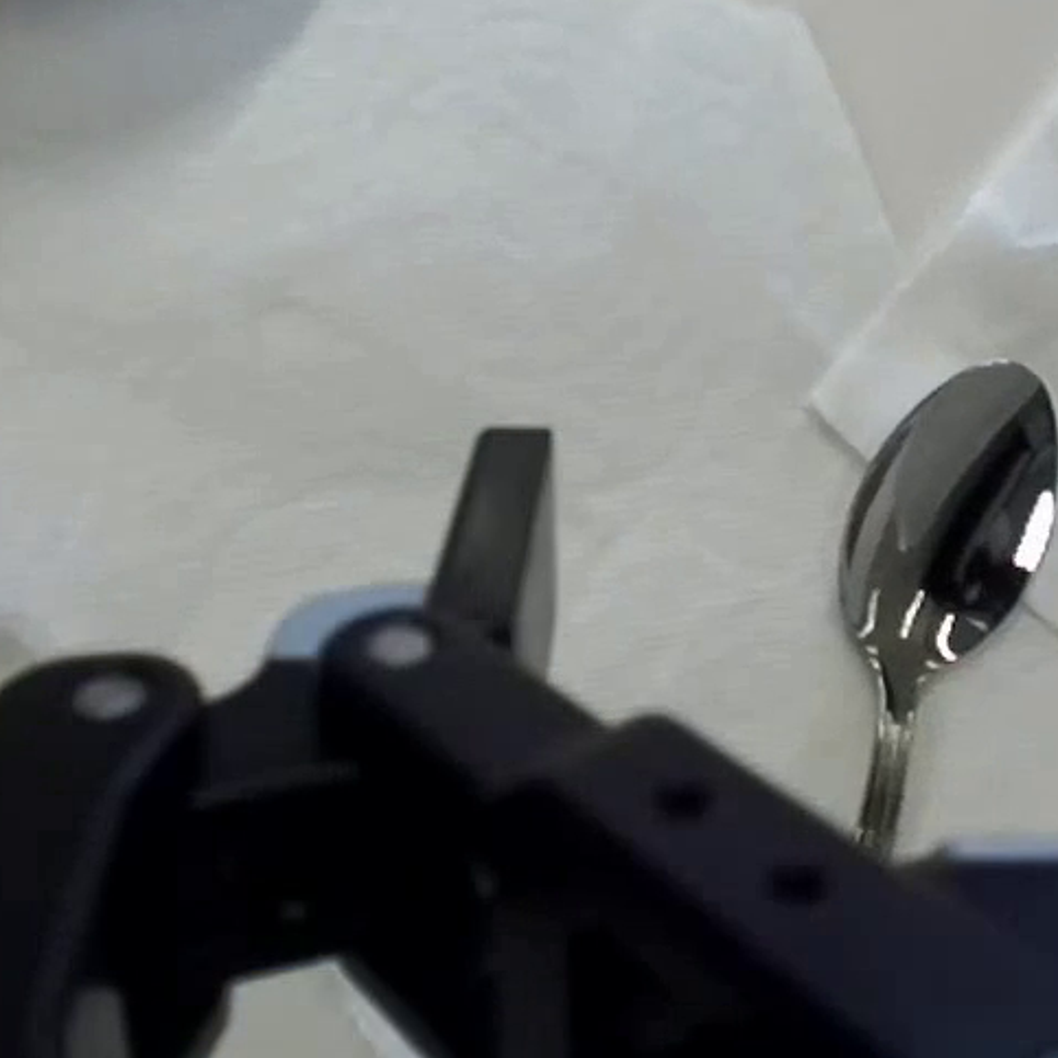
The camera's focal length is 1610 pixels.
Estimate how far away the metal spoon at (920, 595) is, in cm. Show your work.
Actual size ≈ 3.0 cm
Edges: (842, 556), (991, 631)
Size in the image = √((991 − 842)² + (631 − 556)²) = 167 px
Depth = focal length × actual size / size in the image = 1610 × 3.0 / 167 = 28.9 cm
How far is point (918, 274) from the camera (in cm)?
28.4
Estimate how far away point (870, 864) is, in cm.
8.7
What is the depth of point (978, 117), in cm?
29.3
